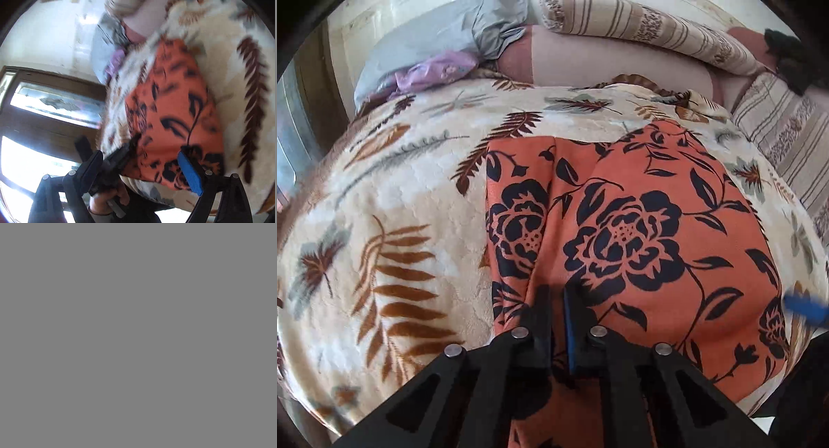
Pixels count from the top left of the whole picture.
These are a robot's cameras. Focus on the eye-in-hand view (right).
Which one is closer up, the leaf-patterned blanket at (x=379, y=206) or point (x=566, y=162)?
point (x=566, y=162)

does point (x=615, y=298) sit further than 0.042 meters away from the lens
yes

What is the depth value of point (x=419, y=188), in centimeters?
approx. 20.7 centimeters

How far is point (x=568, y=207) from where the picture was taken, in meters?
approx. 0.139 meters

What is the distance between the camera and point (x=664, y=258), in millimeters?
approx. 100 millimeters

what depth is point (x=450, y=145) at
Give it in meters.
approx. 0.258 meters

